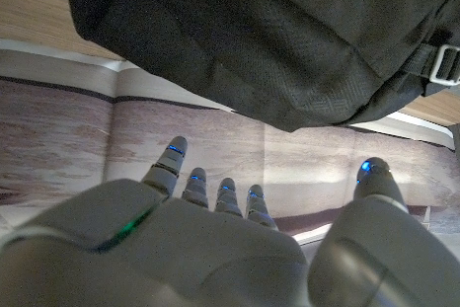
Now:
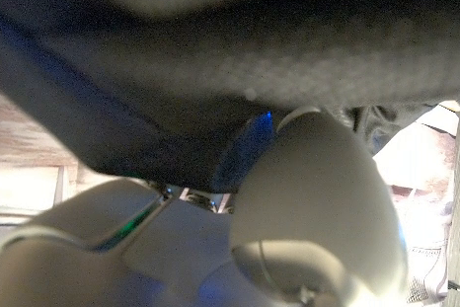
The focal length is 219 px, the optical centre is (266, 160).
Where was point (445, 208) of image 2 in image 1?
out of view
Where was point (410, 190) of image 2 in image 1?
[424, 208]
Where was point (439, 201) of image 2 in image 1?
[458, 217]
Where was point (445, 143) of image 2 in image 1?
[446, 157]
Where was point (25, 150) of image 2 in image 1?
[51, 196]
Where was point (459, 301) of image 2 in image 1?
out of view
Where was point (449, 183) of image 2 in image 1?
out of view
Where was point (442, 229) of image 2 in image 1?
out of view
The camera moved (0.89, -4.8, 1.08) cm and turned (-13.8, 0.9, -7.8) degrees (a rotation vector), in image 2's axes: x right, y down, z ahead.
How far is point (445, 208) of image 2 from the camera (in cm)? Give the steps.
Same point in image 1: out of view, so can't triangulate
Depth by eye ≈ 73.4 cm
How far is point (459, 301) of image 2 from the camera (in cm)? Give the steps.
Same point in image 1: out of view, so can't triangulate
Depth by eye ≈ 151.9 cm
